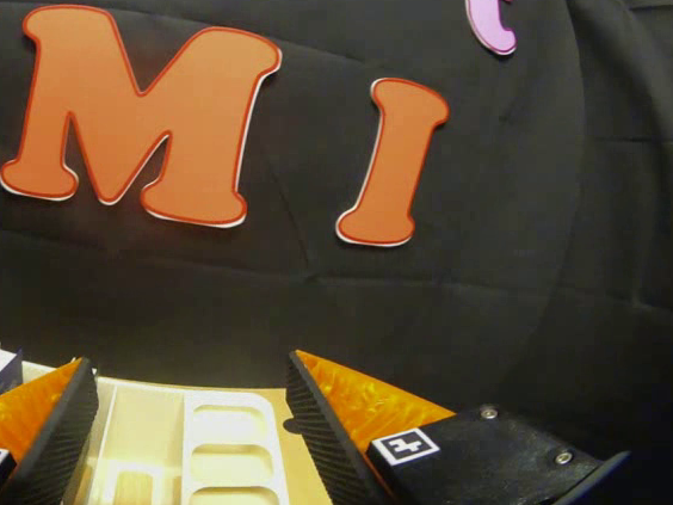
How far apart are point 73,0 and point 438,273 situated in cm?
82.0

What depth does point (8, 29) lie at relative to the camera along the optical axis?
11.43 inches

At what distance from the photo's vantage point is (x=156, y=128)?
437 mm

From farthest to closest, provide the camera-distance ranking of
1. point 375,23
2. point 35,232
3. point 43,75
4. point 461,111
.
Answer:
point 461,111
point 375,23
point 35,232
point 43,75

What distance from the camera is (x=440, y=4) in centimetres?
56.8

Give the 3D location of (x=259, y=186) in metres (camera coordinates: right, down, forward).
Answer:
(-0.110, -0.107, 0.536)

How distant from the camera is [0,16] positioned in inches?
10.81

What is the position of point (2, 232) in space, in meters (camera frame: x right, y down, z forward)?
(-0.479, -0.016, 0.405)

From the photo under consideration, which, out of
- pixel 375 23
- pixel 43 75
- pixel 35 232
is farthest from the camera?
pixel 375 23

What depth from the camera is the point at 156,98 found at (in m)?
0.421

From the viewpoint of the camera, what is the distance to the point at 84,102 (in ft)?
1.248

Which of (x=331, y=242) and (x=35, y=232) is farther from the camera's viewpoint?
(x=331, y=242)

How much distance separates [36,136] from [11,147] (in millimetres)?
46

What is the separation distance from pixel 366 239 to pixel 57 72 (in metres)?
0.554

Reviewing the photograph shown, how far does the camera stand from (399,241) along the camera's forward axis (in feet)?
2.221

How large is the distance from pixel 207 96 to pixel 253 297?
362 mm

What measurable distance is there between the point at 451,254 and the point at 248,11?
0.604 meters

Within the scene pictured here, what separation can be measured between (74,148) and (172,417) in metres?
0.424

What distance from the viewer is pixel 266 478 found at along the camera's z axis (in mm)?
339

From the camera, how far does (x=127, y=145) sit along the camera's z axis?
42.9 cm

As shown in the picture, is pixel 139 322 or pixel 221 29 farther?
pixel 139 322

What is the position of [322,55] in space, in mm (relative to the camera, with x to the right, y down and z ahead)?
(2, -322, 503)
